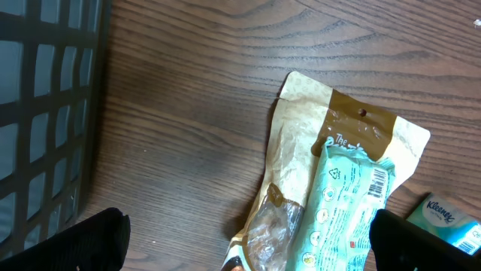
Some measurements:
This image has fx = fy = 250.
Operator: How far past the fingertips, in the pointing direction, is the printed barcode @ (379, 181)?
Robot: About 10.5 cm.
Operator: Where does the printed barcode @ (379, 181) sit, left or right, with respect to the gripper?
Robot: My answer: right.
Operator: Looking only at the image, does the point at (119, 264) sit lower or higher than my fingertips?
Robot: In the image, the point at (119, 264) appears lower than the fingertips.
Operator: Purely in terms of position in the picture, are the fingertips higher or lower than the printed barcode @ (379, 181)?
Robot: The fingertips are lower in the picture.
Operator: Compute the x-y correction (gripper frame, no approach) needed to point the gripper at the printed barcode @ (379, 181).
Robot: It's 12.2 cm to the right and 5.8 cm down in the gripper's frame.
